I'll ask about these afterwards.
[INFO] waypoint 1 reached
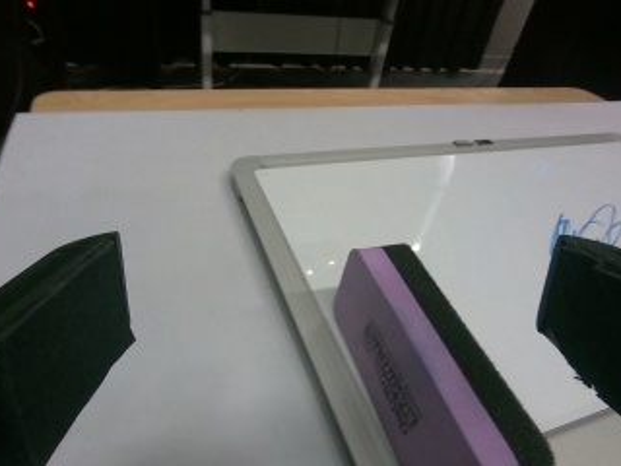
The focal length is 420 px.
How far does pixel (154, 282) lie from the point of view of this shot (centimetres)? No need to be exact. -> roughly 23cm
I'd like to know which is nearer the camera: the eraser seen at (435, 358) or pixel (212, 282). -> the eraser seen at (435, 358)
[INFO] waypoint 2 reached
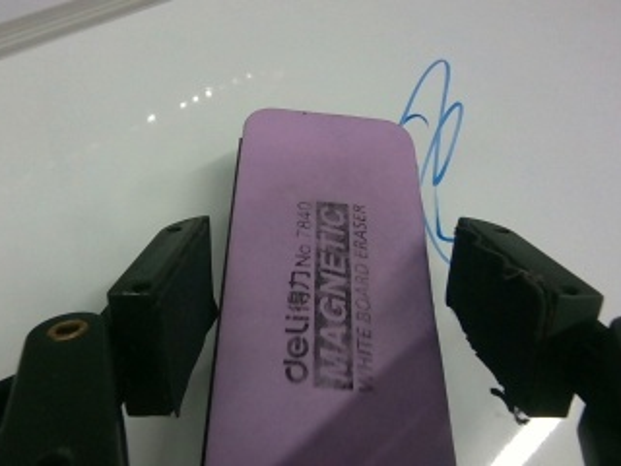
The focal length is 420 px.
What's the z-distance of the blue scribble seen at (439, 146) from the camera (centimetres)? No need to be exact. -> roughly 17cm
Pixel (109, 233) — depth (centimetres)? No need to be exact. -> roughly 13cm
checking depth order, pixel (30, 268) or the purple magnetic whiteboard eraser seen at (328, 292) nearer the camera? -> the purple magnetic whiteboard eraser seen at (328, 292)
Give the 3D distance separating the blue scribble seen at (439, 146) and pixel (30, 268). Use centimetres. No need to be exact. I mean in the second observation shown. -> roughly 15cm
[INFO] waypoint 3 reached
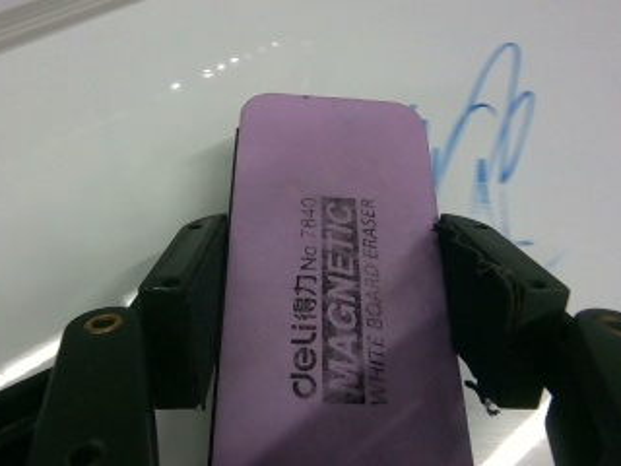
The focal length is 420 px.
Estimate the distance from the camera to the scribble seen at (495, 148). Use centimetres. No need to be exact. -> roughly 15cm
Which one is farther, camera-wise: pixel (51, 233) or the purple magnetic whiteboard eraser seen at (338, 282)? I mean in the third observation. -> pixel (51, 233)
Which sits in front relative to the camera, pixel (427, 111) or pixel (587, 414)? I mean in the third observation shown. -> pixel (587, 414)
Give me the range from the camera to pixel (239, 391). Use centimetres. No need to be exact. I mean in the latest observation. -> roughly 8cm
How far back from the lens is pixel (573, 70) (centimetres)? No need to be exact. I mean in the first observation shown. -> roughly 106cm
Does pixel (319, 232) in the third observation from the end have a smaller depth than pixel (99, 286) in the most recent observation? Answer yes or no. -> no
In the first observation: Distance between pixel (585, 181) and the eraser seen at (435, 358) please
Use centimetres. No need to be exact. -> roughly 33cm
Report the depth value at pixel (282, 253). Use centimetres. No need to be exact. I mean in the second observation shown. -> roughly 9cm
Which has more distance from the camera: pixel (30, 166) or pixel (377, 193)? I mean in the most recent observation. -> pixel (30, 166)
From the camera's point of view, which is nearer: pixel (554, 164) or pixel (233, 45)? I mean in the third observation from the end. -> pixel (554, 164)
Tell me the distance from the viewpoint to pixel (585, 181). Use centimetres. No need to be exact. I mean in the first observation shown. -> roughly 39cm
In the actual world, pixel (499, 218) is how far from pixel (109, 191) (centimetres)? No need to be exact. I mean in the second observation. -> roughly 14cm
